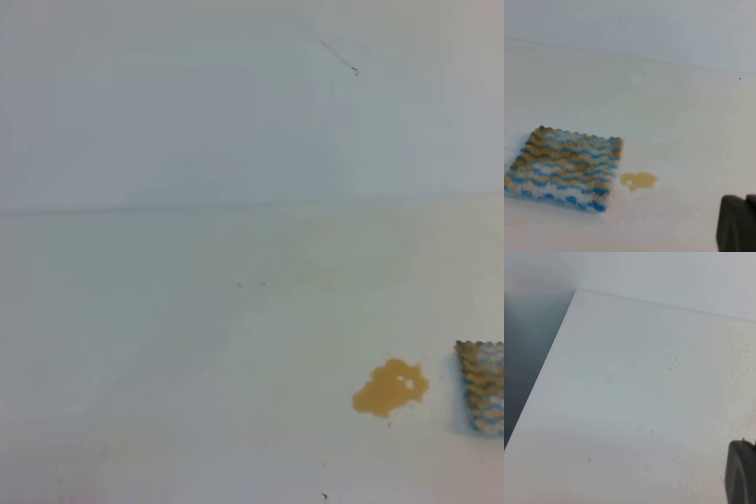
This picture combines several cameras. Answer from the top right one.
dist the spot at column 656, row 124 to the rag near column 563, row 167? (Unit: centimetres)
14.9 centimetres

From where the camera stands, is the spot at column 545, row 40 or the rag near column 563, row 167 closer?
the rag near column 563, row 167

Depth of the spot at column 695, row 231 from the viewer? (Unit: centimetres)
30.1 centimetres

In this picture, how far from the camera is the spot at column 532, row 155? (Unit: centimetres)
33.2 centimetres

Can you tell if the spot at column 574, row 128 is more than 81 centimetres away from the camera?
no

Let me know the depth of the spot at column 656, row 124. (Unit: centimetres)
42.3 centimetres

